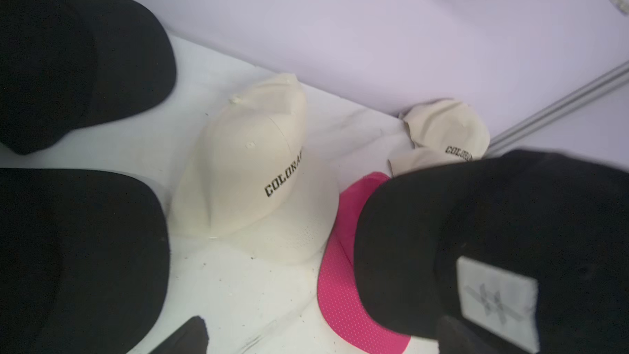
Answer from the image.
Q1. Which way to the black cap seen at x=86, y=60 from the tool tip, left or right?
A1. left

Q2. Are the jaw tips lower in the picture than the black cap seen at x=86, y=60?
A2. yes

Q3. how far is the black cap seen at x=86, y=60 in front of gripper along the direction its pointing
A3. 24 centimetres

